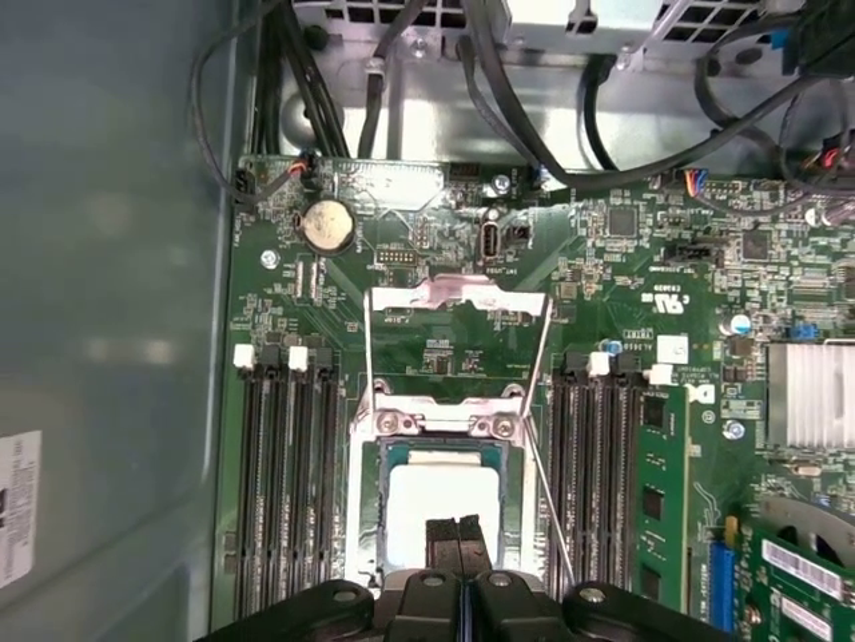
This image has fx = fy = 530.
Is the width of the round coin battery at [323, 225] under 38 mm? Return a boolean. true
Which direction, right or left, would a robot push the cpu cover at [454, 298] to get it to the green motherboard at [628, 268]? right
Toward which side of the frame must the round coin battery at [323, 225] be moved to get to the cpu cover at [454, 298]? Say left or right. right
